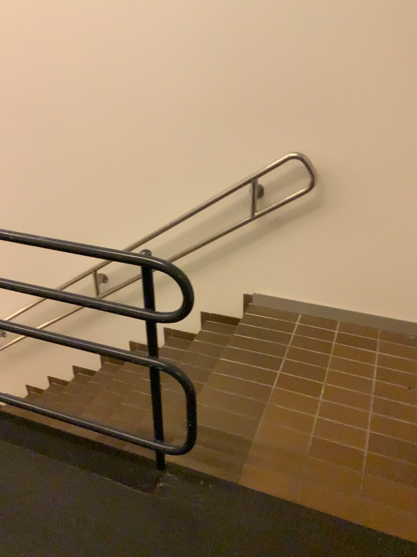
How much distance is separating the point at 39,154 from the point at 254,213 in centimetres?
135

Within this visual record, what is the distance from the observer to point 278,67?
2.02m

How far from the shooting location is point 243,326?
2.53m

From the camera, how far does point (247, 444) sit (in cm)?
180

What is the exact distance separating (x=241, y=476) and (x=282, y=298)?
115 cm

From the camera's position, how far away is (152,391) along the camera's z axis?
5.25ft

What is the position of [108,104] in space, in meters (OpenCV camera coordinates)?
(-0.52, -0.88, 2.41)

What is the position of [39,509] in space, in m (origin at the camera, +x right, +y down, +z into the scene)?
(-0.57, 0.80, 1.55)

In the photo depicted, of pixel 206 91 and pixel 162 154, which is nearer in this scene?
pixel 206 91

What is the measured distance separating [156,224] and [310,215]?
91 cm

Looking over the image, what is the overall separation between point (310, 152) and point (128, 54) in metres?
1.01

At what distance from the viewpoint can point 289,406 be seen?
1.97m

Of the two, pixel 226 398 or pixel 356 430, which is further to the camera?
pixel 226 398

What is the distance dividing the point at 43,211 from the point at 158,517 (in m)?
2.04

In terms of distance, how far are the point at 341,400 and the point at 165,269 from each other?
1192mm

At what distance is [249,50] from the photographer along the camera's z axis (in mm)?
2039

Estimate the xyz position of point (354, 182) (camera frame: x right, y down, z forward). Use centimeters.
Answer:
(68, -42, 214)

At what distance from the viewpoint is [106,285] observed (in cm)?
286

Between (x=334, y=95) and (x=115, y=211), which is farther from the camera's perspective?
(x=115, y=211)

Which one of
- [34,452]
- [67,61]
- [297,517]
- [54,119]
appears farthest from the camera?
[54,119]

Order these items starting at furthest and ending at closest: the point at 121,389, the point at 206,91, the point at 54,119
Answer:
the point at 121,389 → the point at 54,119 → the point at 206,91

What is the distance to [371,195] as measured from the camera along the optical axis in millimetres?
2135

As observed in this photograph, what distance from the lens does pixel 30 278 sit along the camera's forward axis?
3.20 meters
